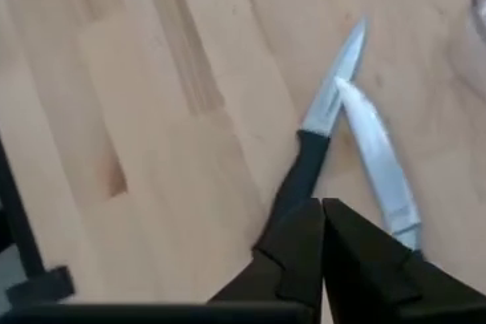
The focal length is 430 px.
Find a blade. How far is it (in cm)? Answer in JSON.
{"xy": [391, 186], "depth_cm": 29.3}
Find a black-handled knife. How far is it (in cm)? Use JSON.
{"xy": [294, 193], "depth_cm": 29.5}
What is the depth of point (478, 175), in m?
0.29
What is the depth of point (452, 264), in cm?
29.1
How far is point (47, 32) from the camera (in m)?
0.34
